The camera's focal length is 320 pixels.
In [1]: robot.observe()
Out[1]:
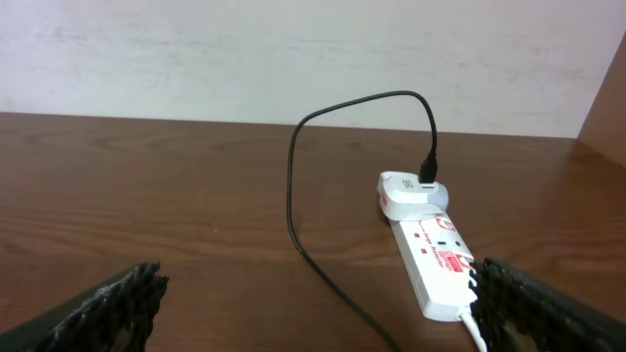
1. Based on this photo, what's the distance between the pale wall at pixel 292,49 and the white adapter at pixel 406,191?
13.5 inches
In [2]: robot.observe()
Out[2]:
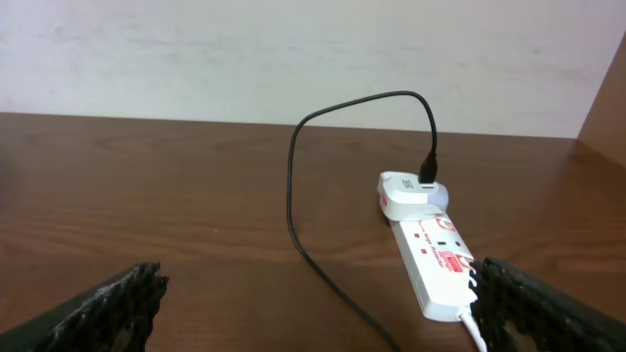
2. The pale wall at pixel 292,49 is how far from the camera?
21.7 inches
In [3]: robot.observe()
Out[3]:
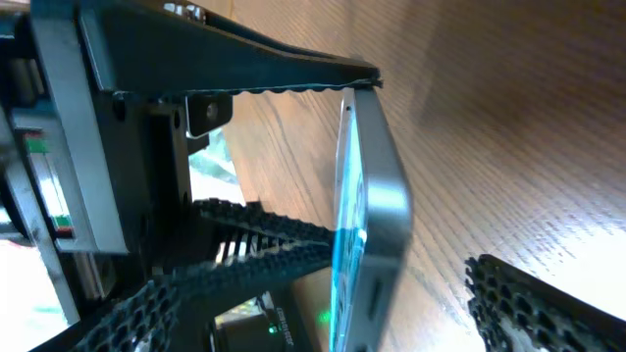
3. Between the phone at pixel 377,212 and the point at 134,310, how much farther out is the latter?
0.8 inches
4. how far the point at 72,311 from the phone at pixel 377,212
4.2 inches
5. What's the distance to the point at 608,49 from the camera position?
4.5 inches
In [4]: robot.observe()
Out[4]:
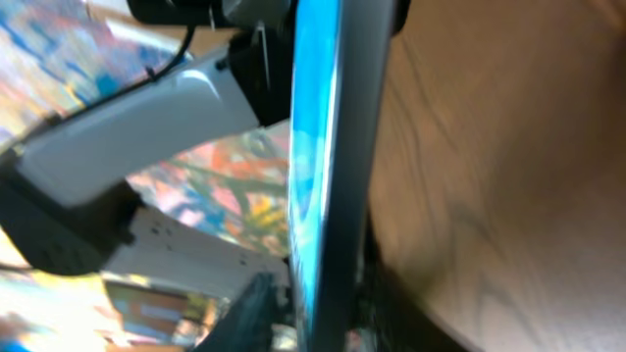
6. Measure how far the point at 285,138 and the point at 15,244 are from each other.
30.0 inches
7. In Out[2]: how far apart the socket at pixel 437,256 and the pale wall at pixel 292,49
16.3 inches
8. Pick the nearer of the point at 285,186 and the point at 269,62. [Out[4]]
the point at 269,62
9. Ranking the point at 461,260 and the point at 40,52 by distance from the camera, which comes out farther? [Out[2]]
the point at 40,52
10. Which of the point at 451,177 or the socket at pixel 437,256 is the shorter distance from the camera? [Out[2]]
the socket at pixel 437,256
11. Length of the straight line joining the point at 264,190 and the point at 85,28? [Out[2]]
16.7 inches
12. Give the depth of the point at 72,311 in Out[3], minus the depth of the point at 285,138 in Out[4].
-34.4 inches
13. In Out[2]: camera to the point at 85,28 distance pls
20.6 inches
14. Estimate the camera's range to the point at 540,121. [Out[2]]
24.7 inches
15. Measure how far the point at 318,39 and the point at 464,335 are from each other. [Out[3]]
10.7 inches
